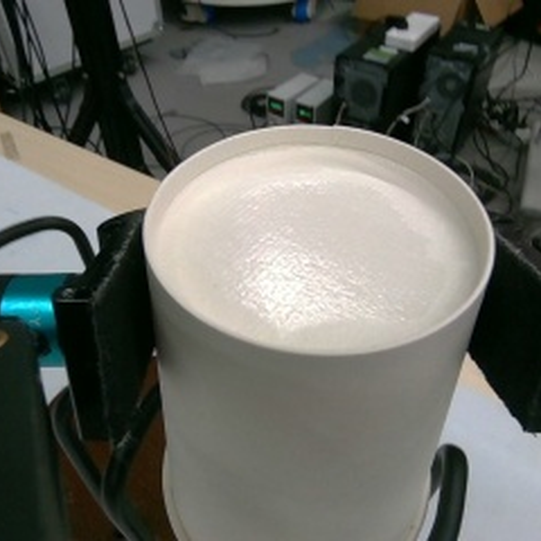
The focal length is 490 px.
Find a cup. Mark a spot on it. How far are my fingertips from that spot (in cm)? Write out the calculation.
Where the fingertips would meet: pixel (304, 298), depth ≈ 11.2 cm
Cup: pixel (321, 242), depth ≈ 8.4 cm
Forward = object depth − fingertip depth = 8.4 − 11.2 = -2.8 cm
Right of the fingertips ≈ 0.1 cm
Down from the fingertips ≈ -1.1 cm
Total distance = √(forward² + right² + down²) = √((-2.8)² + 0.1² + (-1.1)²) = 3.0 cm
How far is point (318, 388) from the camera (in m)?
0.069
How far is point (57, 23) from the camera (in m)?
1.735
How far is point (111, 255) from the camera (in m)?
0.082
